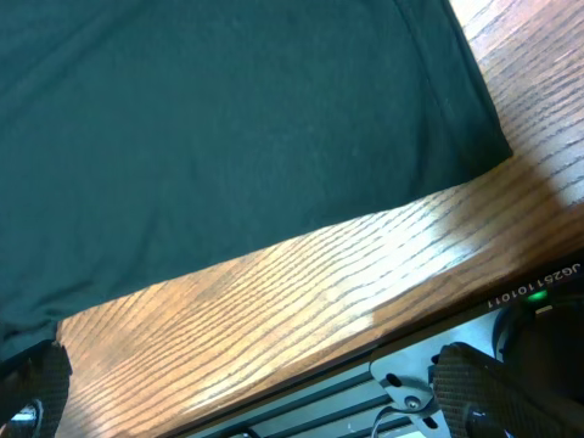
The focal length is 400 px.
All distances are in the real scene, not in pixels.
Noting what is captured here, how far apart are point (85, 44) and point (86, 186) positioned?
0.339 ft

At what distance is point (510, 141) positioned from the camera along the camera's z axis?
0.669ft

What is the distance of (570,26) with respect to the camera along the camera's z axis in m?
0.181

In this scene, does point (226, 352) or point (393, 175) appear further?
point (226, 352)

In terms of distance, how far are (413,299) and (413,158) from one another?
3.15 inches

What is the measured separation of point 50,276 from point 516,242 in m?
0.364

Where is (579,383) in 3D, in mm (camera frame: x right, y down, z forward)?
(77, 45, 115)

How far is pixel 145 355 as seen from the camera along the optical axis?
34.7cm

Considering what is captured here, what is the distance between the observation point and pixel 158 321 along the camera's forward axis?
325 mm

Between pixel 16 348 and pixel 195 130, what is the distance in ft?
1.131

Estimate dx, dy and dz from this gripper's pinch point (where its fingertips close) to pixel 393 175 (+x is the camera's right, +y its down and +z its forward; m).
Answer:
(0.065, -0.058, 0.129)

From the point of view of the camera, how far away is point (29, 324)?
376 mm

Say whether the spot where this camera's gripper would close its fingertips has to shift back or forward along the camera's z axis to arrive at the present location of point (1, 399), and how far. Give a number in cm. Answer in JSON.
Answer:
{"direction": "back", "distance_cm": 2.9}

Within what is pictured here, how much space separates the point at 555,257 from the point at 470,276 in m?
0.038

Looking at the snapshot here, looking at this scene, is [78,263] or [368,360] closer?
[368,360]

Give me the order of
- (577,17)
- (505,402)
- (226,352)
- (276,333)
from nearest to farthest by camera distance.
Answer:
(505,402) → (577,17) → (276,333) → (226,352)

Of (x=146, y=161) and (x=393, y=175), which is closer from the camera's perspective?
(x=393, y=175)

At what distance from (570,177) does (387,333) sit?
12.6 cm

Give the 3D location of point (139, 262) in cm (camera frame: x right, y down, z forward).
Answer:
(-12.1, 3.4, 30.3)

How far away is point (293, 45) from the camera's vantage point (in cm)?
21.2

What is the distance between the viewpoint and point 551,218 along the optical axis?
21.3 centimetres

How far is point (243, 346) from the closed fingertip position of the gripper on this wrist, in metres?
0.224

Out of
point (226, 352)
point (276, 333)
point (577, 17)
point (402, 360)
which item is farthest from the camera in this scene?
point (226, 352)

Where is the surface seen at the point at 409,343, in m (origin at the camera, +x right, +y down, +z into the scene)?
(0.069, 0.074, 0.241)

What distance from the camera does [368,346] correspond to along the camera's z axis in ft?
0.842

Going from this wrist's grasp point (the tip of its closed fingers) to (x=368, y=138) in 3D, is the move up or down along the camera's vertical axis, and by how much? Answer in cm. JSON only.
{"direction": "up", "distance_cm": 7.9}

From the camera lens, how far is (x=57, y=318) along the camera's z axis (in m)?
0.360
